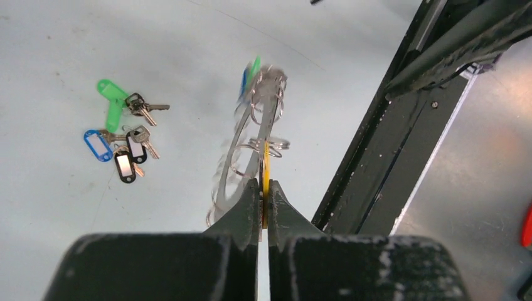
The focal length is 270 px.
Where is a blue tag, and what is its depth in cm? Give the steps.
Location: (93, 138)
Edges: (88, 130), (109, 160)
Span in pixels = √((109 − 88)² + (160 − 130)²) = 37 px
Actual span ≈ 4.9 cm
Depth = focal length × actual span / span in pixels = 270 × 4.9 / 37 = 35.8 cm
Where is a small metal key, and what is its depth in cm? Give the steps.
Location: (135, 103)
Edges: (130, 95), (150, 124)
Span in pixels = √((150 − 130)² + (124 − 95)²) = 35 px
Actual span ≈ 4.8 cm
Depth = focal length × actual span / span in pixels = 270 × 4.8 / 35 = 37.0 cm
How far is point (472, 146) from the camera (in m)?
0.494
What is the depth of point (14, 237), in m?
0.374
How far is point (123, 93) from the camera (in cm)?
37.7
